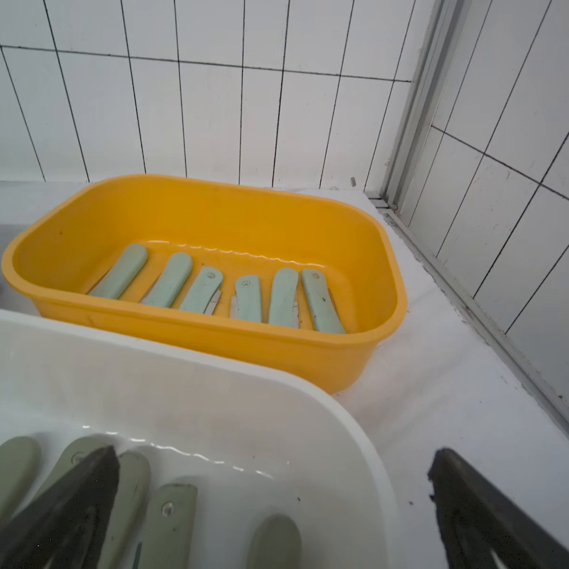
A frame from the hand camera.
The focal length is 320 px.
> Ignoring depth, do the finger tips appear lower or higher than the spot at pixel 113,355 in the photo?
lower
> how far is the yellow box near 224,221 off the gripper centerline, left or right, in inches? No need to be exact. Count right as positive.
-2
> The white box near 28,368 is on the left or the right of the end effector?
left
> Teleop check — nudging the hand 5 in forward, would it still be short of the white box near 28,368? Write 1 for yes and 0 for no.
0
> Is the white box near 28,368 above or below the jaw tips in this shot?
above
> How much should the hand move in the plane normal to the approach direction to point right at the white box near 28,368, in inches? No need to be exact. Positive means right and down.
(-5, 1)
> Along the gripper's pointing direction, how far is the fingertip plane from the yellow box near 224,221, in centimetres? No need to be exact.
23
